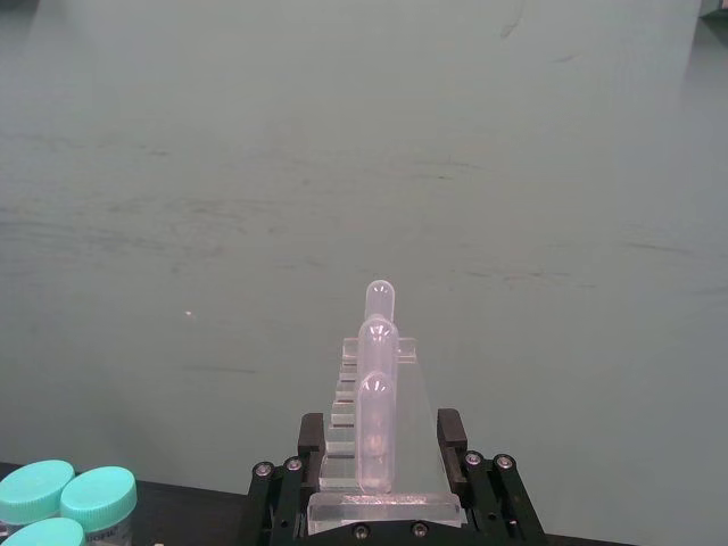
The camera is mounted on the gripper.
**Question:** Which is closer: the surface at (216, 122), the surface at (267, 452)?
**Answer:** the surface at (216, 122)

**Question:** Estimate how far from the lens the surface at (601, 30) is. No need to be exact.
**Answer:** 50 cm

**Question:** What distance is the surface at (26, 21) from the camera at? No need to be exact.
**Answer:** 57 cm

